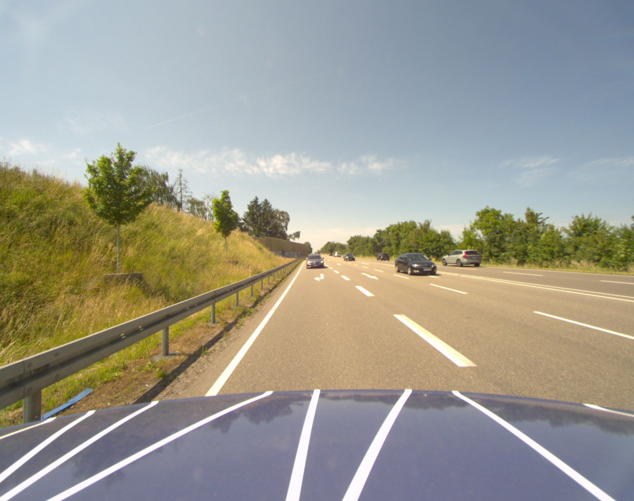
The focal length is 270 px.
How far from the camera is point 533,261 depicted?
1010 inches

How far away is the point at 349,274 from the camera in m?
20.7

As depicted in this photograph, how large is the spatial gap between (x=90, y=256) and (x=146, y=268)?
7.73 ft

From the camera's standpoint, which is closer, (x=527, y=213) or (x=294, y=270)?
(x=294, y=270)

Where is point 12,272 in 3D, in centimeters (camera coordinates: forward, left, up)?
(771, 867, -63)

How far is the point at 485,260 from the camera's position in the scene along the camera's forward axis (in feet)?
76.3

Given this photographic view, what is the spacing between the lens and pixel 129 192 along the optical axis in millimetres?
10934

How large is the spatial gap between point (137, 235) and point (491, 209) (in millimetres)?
35709

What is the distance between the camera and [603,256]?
20490 millimetres

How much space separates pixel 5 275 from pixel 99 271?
292cm

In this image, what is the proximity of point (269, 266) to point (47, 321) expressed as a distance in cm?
2260

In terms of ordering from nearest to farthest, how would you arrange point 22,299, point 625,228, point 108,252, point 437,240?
point 22,299, point 108,252, point 625,228, point 437,240

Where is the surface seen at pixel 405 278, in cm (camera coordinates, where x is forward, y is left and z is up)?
(1607, -527, -171)

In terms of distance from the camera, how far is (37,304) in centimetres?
754

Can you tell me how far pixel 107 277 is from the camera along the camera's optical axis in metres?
10.1

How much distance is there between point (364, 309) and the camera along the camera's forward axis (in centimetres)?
786

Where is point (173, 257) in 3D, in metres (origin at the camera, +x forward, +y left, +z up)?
(14.15, 7.53, -0.39)

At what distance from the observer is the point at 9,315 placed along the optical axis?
650 centimetres

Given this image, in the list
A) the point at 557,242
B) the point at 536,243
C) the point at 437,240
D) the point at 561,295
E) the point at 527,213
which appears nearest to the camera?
the point at 561,295

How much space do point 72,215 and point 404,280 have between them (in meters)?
15.9

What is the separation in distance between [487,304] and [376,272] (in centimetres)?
1327

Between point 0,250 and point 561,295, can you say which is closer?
point 0,250
